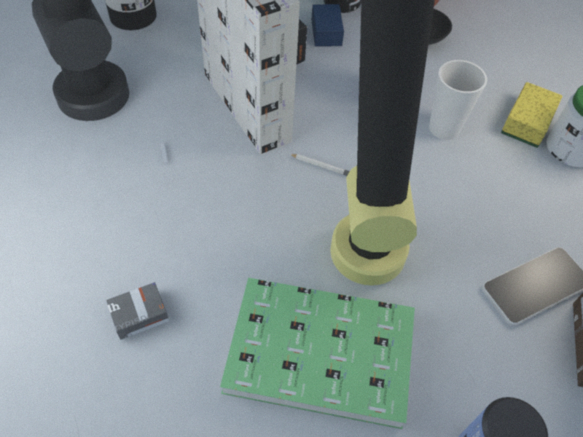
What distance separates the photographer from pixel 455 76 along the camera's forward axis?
3.115ft

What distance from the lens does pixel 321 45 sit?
110.6cm

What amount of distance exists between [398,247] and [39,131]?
0.603 metres

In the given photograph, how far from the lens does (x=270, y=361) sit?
73.3cm

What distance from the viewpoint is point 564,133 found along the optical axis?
92.9 centimetres

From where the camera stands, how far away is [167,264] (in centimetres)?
83.3

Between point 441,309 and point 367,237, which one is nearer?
point 367,237

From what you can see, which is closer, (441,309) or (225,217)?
(441,309)

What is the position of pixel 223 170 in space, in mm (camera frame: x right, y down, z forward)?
(-105, -74, 932)

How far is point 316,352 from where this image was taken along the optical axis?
74.2 cm

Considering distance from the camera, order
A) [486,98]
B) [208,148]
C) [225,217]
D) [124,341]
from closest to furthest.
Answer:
[124,341], [225,217], [208,148], [486,98]

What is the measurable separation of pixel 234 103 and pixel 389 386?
503 mm

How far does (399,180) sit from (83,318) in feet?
1.448

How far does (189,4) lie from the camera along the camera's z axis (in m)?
1.167

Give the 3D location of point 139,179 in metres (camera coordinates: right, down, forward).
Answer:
(-0.231, -0.059, 0.916)

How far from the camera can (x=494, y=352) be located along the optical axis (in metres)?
0.777

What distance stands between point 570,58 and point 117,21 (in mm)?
839

